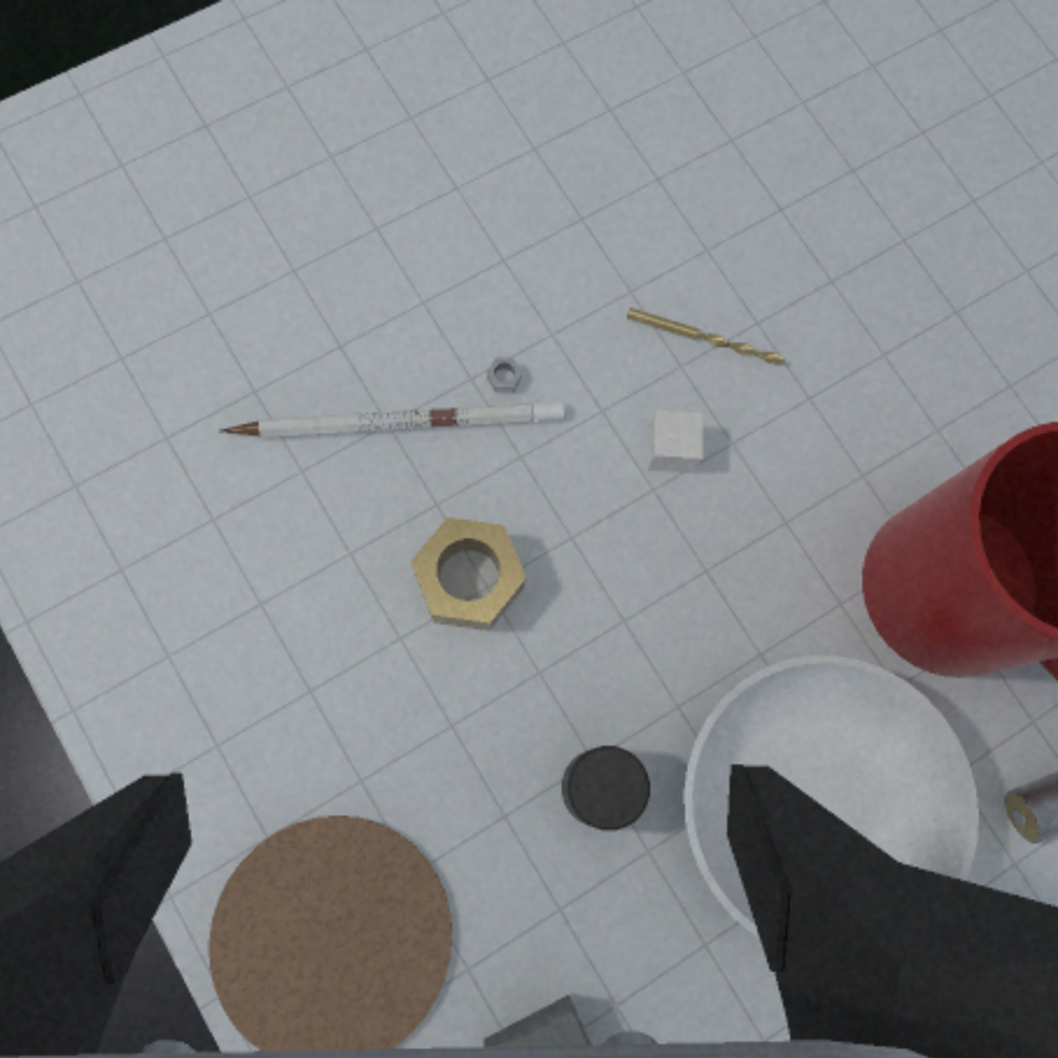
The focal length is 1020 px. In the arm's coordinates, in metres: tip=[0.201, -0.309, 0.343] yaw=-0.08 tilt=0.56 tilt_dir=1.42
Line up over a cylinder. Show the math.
Cylinder: pixel (607, 788)
Going straight down, the gripper lands at: (474, 793)
Offset right in the picture ≈ 0.048 m
Offset up in the picture ≈ 0.002 m
Picture right, in the arm's axes = (cos(yaw), sin(yaw)) = (cos(-0.08), sin(-0.08)) = (0.997, -0.080)
Picture up, in the arm's axes = (-sin(yaw), cos(yaw)) = (0.080, 0.997)
Move = offset right × picture right + offset up × picture up = 0.048 × (0.997, -0.080) + 0.002 × (0.080, 0.997) = (0.048, -0.002) m
New position = tip + move = (0.201, -0.309) + (0.048, -0.002) = (0.249, -0.311) m
Distance to move = √(0.048² + (-0.002)²) = 0.048 m
Lined up to begin with (within 0.02 m)? 0.048 ≥ 0.02, so no
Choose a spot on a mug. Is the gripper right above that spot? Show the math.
Mug: pixel (1054, 553)
Going straight down, the gripper lands at: (474, 793)
Offset right in the picture ≈ 0.228 m
Offset up in the picture ≈ 0.091 m
Picture right, in the arm's axes = (cos(yaw), sin(yaw)) = (cos(-0.08), sin(-0.08)) = (0.997, -0.080)
Picture up, in the arm's axes = (-sin(yaw), cos(yaw)) = (0.080, 0.997)
Move = offset right × picture right + offset up × picture up = 0.228 × (0.997, -0.080) + 0.091 × (0.080, 0.997) = (0.235, 0.072) m
New position = tip + move = (0.201, -0.309) + (0.235, 0.072) = (0.436, -0.237) m
Distance to move = √(0.235² + 0.072²) = 0.246 m
Lined up (within 0.02 m)? 0.246 ≥ 0.02, so no
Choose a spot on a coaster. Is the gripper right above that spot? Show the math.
Coaster: pixel (329, 937)
Going straight down, the gripper lands at: (474, 793)
Offset right in the picture ≈ -0.052 m
Offset up in the picture ≈ -0.050 m
Picture right, in the arm's axes = (cos(yaw), sin(yaw)) = (cos(-0.08), sin(-0.08)) = (0.997, -0.080)
Picture up, in the arm's axes = (-sin(yaw), cos(yaw)) = (0.080, 0.997)
Move = offset right × picture right + offset up × picture up = -0.052 × (0.997, -0.080) + (-0.050) × (0.080, 0.997) = (-0.056, -0.046) m
New position = tip + move = (0.201, -0.309) + (-0.056, -0.046) = (0.145, -0.355) m
Distance to move = √((-0.056)² + (-0.046)²) = 0.072 m
Lined up (within 0.02 m)? 0.072 ≥ 0.02, so no
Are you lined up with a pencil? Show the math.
Pencil: pixel (401, 420)
Going straight down, the gripper lands at: (474, 793)
Offset right in the picture ≈ -0.029 m
Offset up in the picture ≈ 0.148 m
Picture right, in the arm's axes = (cos(yaw), sin(yaw)) = (cos(-0.08), sin(-0.08)) = (0.997, -0.080)
Picture up, in the arm's axes = (-sin(yaw), cos(yaw)) = (0.080, 0.997)
Move = offset right × picture right + offset up × picture up = -0.029 × (0.997, -0.080) + 0.148 × (0.080, 0.997) = (-0.017, 0.150) m
New position = tip + move = (0.201, -0.309) + (-0.017, 0.150) = (0.184, -0.159) m
Distance to move = √((-0.017)² + 0.150²) = 0.151 m
Lined up (within 0.02 m)? 0.151 ≥ 0.02, so no
